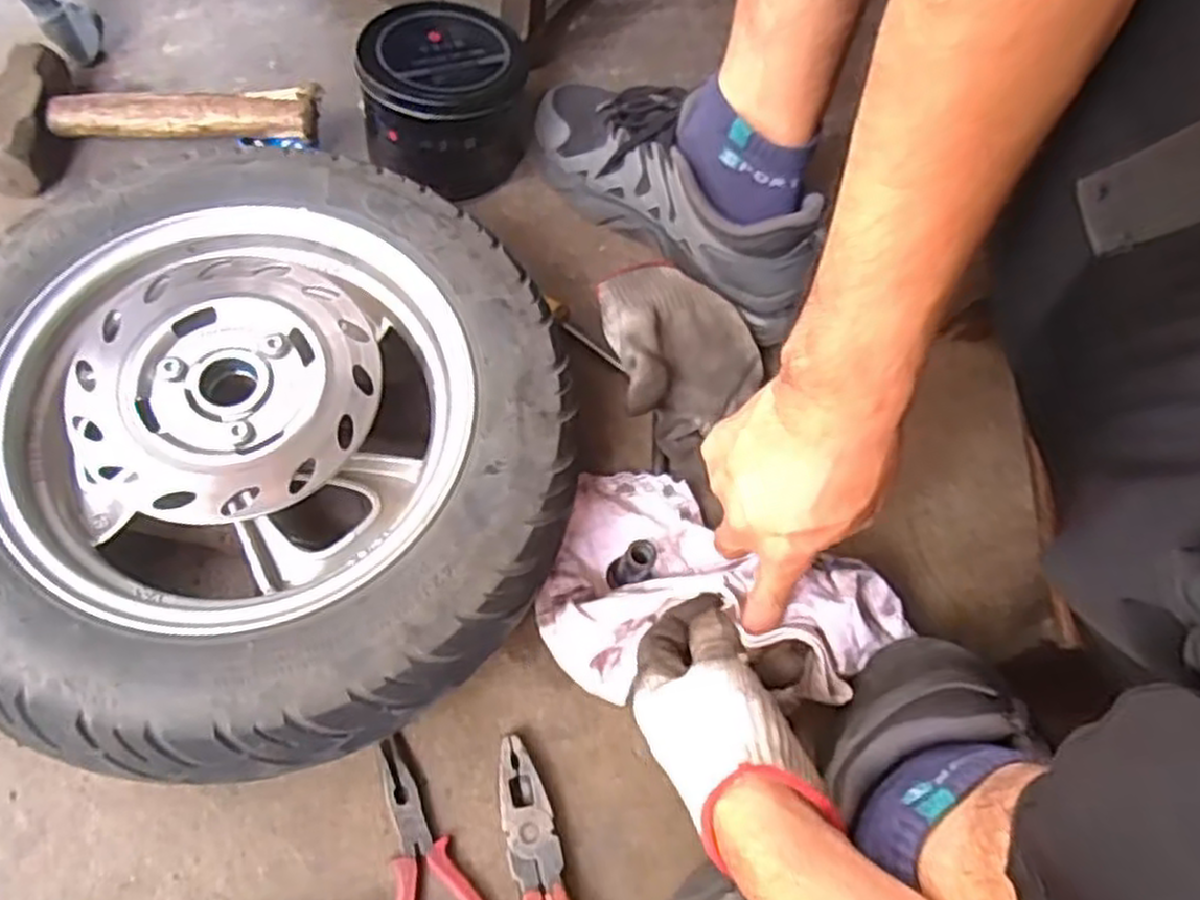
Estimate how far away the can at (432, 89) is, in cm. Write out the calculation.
Endpoints: (452, 2), (453, 201)
Actual span ≈ 15.7 cm
Span in pixels = √((453 - 452)² + (201 - 2)²) = 199 px
Focal length ≈ 830 px
Depth = focal length · actual span / span in pixels = 830 · 15.7 / 199 = 65.5 cm
